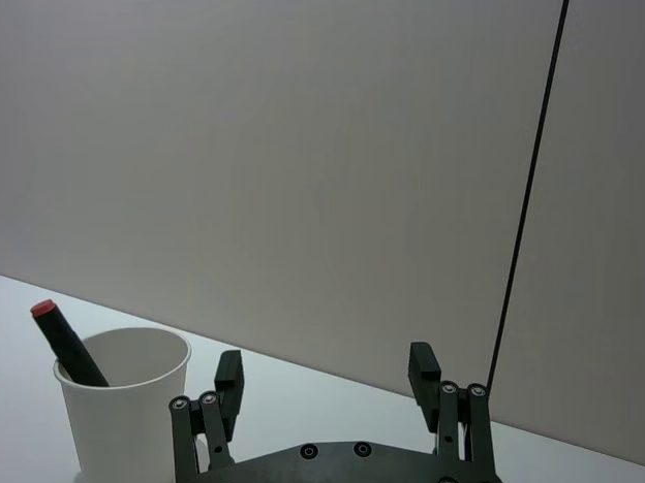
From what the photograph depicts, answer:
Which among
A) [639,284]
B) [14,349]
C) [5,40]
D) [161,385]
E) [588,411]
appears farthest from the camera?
[5,40]

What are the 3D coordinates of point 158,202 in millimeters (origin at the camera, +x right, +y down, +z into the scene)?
(-219, -52, 539)

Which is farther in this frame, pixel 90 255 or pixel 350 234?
pixel 90 255

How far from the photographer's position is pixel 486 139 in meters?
0.38

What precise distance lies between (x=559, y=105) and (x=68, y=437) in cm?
52.9

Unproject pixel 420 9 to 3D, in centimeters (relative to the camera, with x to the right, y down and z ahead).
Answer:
(9.1, -21.7, 37.7)

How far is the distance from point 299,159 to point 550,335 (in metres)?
0.31

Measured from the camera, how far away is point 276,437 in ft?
1.27

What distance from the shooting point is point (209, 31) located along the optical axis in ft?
1.51

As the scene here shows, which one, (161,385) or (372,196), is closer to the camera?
(161,385)

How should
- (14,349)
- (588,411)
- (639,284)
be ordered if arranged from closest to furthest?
(639,284)
(588,411)
(14,349)

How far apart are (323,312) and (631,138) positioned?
33.9 cm

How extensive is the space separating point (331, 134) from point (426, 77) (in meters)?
0.11

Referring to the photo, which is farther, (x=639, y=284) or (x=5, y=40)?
(x=5, y=40)

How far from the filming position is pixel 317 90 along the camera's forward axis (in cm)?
42.9

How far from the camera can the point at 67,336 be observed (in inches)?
10.84

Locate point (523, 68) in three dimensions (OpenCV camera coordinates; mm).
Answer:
(177, -153, 357)

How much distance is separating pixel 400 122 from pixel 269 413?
32.5 cm

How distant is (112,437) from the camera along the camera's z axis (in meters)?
0.26

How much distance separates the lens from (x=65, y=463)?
337mm

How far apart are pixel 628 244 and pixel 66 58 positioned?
0.69 m

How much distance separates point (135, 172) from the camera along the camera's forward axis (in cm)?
54.4

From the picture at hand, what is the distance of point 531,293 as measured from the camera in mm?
392
